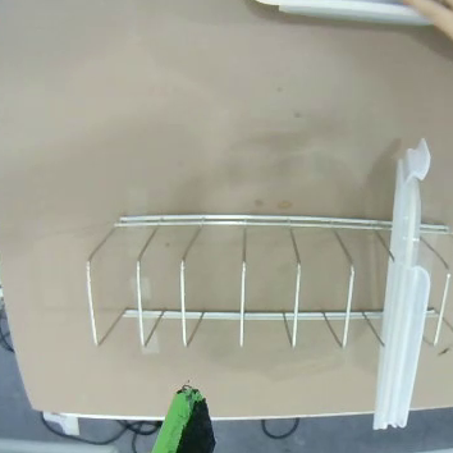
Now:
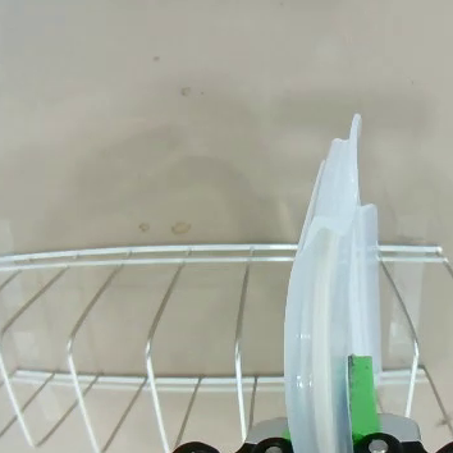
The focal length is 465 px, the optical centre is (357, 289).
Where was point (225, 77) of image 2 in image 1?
[324, 109]
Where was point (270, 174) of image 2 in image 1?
[348, 174]
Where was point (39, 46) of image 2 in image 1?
[184, 66]
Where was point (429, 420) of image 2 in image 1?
[436, 345]
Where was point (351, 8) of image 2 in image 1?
[404, 74]
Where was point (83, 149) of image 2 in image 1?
[218, 145]
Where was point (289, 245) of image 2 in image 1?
[357, 219]
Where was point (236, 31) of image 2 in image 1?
[333, 80]
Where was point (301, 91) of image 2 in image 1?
[371, 123]
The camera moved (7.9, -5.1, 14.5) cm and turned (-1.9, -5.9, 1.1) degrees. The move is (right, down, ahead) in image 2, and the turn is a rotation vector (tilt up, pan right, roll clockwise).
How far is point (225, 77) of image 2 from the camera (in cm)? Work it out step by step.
Match in image 1: (324, 109)
Lens distortion: too large to triangulate
Depth by eye ≈ 22.7 cm
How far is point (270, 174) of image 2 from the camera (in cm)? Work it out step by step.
Match in image 1: (348, 174)
Lens distortion: small
With the camera's turn undone = (348, 174) rotated by (1.9, 5.9, -1.1) degrees = (394, 157)
Parallax in x = 394 - 270 = 124 px
Pixels from centre = 394 - 357 = 37 px
Depth = (focal length × move right - pixels from centre × move ahead) / parallax = (465 × 7.9 - 37 × 14.5) / 124 = (3673.5 - 536.5) / 124 = 3137 / 124 = 25.3 cm
